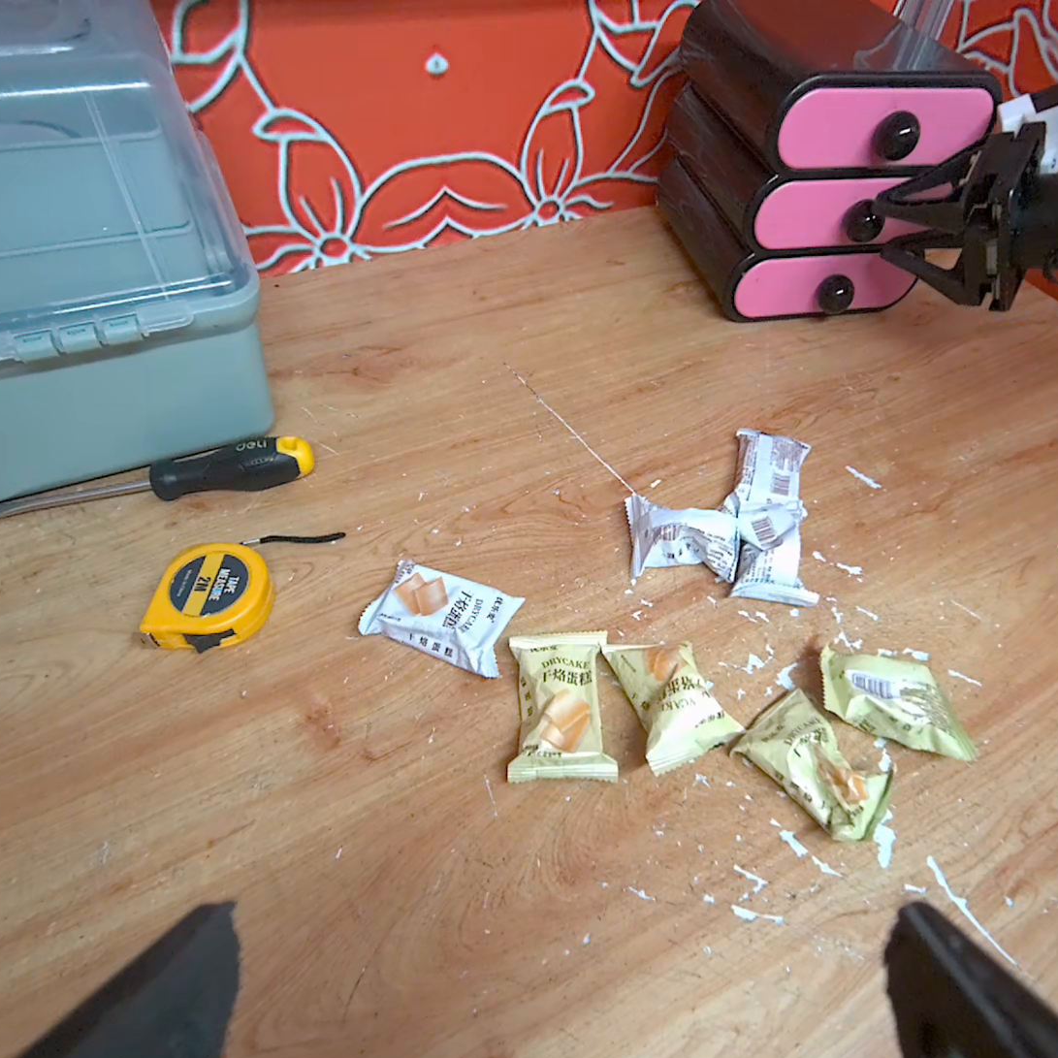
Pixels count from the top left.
> Width across the yellow tape measure, please. Use a full sentence.
The breadth of the yellow tape measure is about 6.1 cm.
> For this image, determine the depth of the yellow tape measure. Use a full sentence.
From the viewpoint of this photo, the yellow tape measure is 35.3 cm away.
> How far is the screwdriver from me, looking through this camera? Use a full sentence.
The camera depth at the screwdriver is 41.7 cm.
